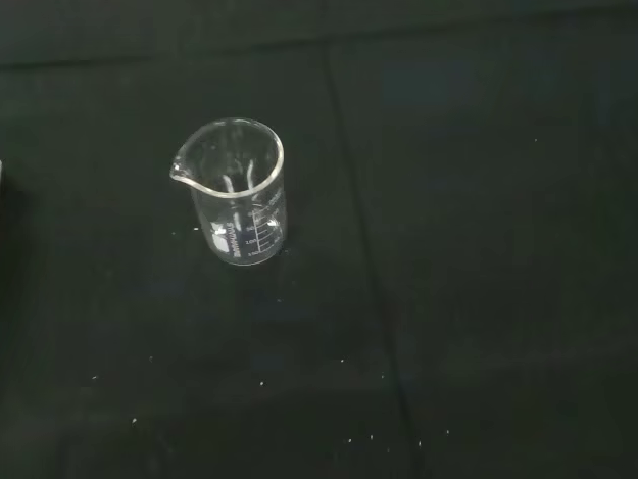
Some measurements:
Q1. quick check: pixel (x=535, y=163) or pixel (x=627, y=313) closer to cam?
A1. pixel (x=627, y=313)

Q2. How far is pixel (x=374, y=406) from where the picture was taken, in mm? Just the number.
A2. 424

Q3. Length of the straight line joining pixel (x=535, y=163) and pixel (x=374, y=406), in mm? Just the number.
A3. 255

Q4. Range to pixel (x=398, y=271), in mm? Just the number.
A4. 477

